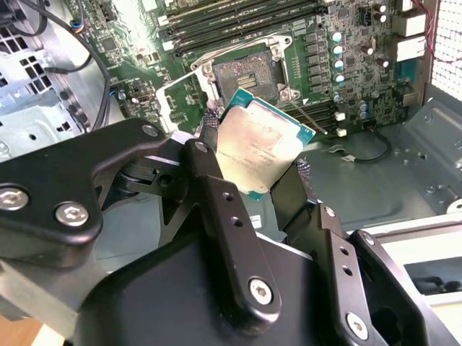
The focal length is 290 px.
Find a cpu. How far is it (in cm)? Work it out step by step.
Pixel: (261, 146)
Edge pixels: (218, 125), (288, 167)
Apparent size = sqrt((288 - 218)^2 + (167 - 125)^2) = 82 px
True size: about 4.0 cm
Depth = focal length * true size / apparent size = 290 * 4.0 / 82 = 14.1 cm
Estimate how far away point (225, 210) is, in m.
0.081
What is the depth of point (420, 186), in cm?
24.0
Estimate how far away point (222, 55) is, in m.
0.281
